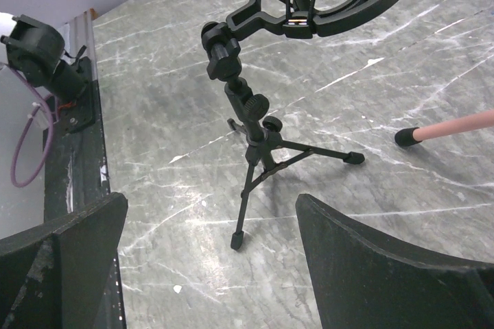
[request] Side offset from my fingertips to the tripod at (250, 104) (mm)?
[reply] Right: 28 mm
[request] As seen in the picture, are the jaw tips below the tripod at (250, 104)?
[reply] Yes
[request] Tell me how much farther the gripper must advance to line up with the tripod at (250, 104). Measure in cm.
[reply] 10 cm
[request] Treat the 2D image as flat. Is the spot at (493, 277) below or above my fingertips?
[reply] Below
